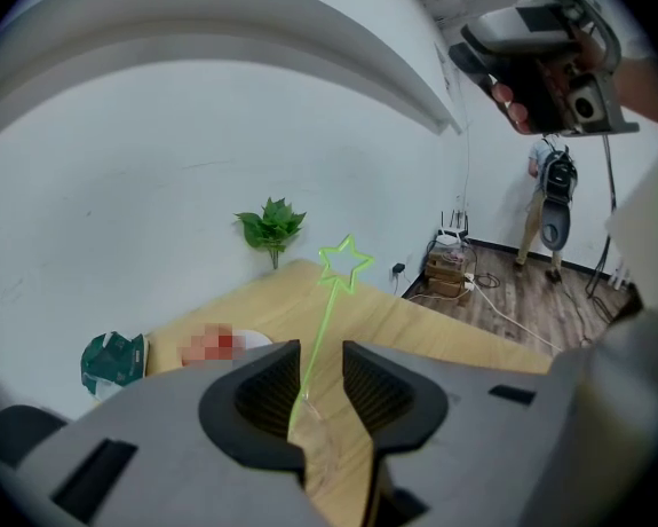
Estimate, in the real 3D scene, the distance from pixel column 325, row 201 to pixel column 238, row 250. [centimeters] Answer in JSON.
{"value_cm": 32.6}
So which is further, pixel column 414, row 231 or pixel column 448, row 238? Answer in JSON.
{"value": "pixel column 448, row 238"}
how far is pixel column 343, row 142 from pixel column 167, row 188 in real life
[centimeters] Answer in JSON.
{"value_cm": 57.2}
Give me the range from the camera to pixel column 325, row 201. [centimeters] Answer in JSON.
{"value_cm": 56.9}
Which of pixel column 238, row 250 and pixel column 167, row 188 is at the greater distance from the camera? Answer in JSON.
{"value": "pixel column 238, row 250"}
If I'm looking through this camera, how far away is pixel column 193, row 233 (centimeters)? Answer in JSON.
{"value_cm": 32.8}
